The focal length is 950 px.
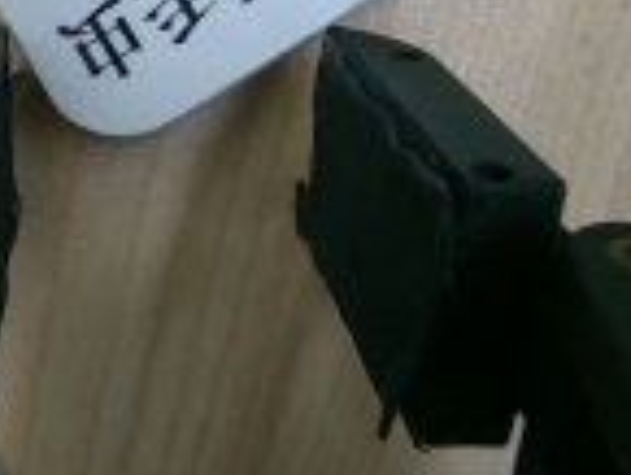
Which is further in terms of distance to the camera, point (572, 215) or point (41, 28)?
point (572, 215)

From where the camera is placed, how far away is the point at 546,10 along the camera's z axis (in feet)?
0.376

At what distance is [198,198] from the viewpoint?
0.352ft

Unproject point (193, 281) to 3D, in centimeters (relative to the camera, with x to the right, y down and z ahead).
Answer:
(-1.4, 0.5, 10.8)

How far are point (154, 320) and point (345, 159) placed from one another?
0.103 ft

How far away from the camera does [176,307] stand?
10.8 cm

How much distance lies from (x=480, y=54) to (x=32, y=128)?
0.171ft

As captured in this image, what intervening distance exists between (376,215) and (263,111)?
1.10 inches

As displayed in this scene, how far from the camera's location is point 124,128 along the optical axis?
0.319ft

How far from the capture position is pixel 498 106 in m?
0.114

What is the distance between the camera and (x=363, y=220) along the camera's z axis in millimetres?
88

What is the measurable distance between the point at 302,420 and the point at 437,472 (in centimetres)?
1.7

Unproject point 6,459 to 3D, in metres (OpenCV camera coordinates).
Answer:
(-0.035, 0.025, 0.105)

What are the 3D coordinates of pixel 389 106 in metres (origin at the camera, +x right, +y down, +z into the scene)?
(0.006, -0.011, 0.085)

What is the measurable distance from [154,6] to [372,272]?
1.36 inches

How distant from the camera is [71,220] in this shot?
104mm

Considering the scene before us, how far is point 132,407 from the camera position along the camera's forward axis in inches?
4.24

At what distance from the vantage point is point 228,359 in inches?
4.32
